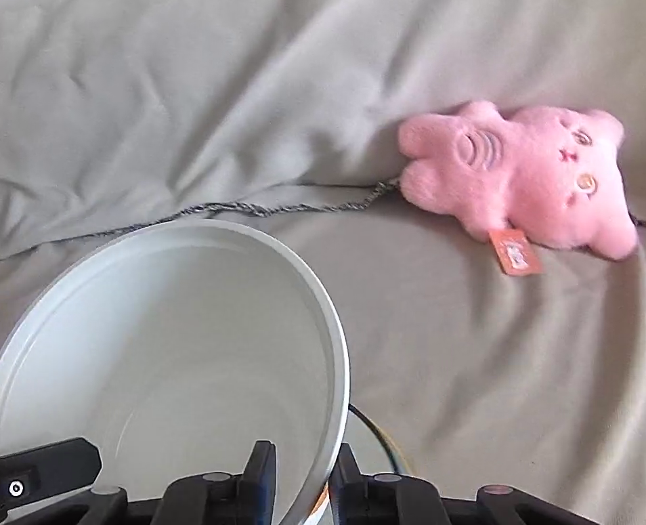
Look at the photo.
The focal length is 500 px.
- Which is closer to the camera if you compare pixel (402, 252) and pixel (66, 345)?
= pixel (66, 345)
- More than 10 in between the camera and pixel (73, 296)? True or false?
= False.
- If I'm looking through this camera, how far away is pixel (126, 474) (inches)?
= 6.6
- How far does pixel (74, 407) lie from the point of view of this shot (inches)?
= 6.8
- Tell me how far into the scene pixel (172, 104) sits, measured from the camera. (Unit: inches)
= 19.0
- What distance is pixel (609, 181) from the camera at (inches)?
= 16.6
